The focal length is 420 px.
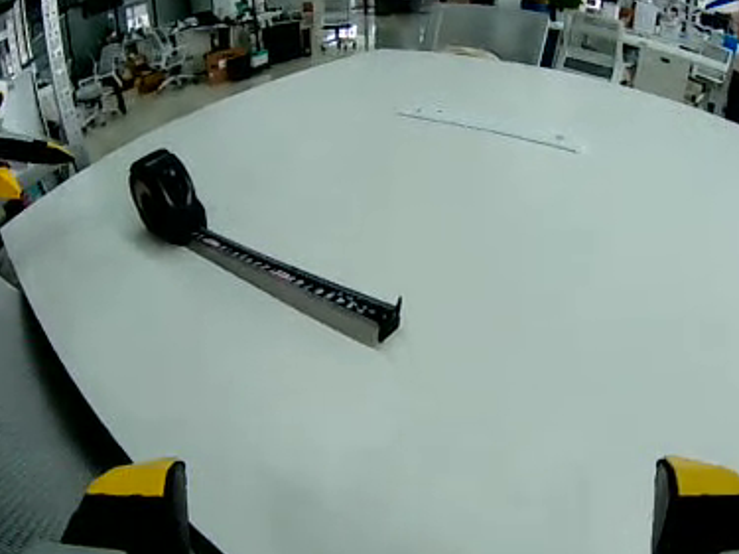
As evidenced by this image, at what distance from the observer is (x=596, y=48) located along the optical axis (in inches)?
94.84

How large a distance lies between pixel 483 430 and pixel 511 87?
792 mm

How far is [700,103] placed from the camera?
2.52 m

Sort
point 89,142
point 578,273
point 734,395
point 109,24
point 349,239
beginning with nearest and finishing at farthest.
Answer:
point 734,395 → point 578,273 → point 349,239 → point 89,142 → point 109,24

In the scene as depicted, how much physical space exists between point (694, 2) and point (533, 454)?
6537mm

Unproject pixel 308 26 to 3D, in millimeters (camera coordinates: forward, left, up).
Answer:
(4782, 903, 3290)

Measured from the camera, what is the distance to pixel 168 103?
3.97m

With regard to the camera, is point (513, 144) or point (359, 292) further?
point (513, 144)

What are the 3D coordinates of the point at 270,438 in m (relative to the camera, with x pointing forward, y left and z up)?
(0.232, 0.061, -0.096)

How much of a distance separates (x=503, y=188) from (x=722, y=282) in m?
0.26

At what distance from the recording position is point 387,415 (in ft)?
0.79

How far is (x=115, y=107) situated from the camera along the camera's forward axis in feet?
13.32

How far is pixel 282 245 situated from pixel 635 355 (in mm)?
312

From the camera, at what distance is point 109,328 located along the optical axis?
310 mm

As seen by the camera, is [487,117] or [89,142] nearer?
[487,117]

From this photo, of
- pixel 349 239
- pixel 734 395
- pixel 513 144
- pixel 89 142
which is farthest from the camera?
pixel 89 142

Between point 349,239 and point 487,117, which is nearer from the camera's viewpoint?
point 349,239

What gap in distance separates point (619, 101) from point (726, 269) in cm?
62.3

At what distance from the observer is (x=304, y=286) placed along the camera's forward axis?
1.032 ft

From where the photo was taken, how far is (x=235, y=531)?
186 millimetres

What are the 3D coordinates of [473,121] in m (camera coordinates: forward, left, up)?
(0.617, -0.162, 0.249)

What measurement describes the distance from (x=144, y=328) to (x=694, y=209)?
0.60 m

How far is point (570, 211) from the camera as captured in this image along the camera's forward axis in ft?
1.30
